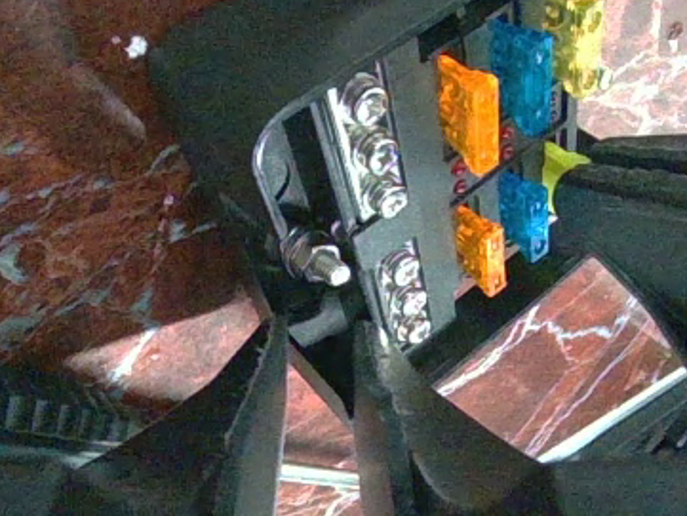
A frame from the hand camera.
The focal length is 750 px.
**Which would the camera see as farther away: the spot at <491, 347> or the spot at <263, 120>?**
The spot at <491, 347>.

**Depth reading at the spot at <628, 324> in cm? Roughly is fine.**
31 centimetres.

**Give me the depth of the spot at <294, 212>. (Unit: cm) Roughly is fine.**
13 centimetres.

